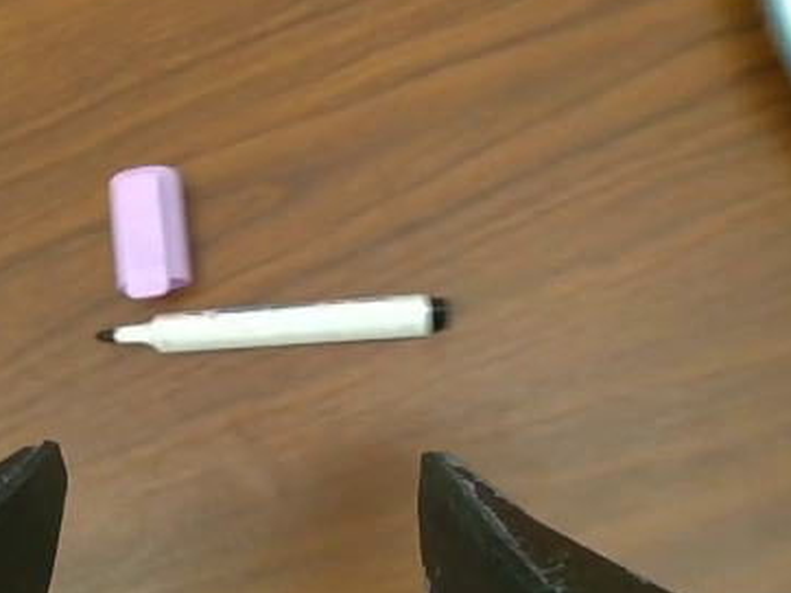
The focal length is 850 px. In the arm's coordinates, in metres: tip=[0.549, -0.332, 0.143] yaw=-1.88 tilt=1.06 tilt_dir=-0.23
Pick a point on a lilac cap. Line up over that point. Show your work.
Lilac cap: at (147, 195)
Going straight down, the gripper lands at: (310, 488)
Error right in the picture: about -0.049 m
Error up in the picture: about 0.091 m
Picture right, in the arm's axes = (cos(yaw), sin(yaw)) = (cos(-1.88), sin(-1.88)) = (-0.304, -0.953)
Picture up, in the arm's axes = (-sin(yaw), cos(yaw)) = (0.953, -0.304)
Move = error right * picture right + error up * picture up = -0.049 * (-0.304, -0.953) + 0.091 * (0.953, -0.304) = (0.102, 0.019) m
Target = tip + move = (0.549, -0.332) + (0.102, 0.019) = (0.651, -0.313) m
Distance to move = sqrt(0.102^2 + 0.019^2) = 0.104 m
Lined up before moving (within 0.02 m)? 0.104 >= 0.02, so no
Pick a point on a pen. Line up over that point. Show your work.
Pen: at (390, 316)
Going straight down, the gripper lands at: (310, 488)
Error right in the picture: about 0.025 m
Error up in the picture: about 0.052 m
Picture right, in the arm's axes = (cos(yaw), sin(yaw)) = (cos(-1.88), sin(-1.88)) = (-0.304, -0.953)
Picture up, in the arm's axes = (-sin(yaw), cos(yaw)) = (0.953, -0.304)
Move = error right * picture right + error up * picture up = 0.025 * (-0.304, -0.953) + 0.052 * (0.953, -0.304) = (0.042, -0.040) m
Target = tip + move = (0.549, -0.332) + (0.042, -0.040) = (0.591, -0.372) m
Distance to move = sqrt(0.042^2 + (-0.040)^2) = 0.058 m
Lined up before moving (within 0.02 m)? 0.058 >= 0.02, so no
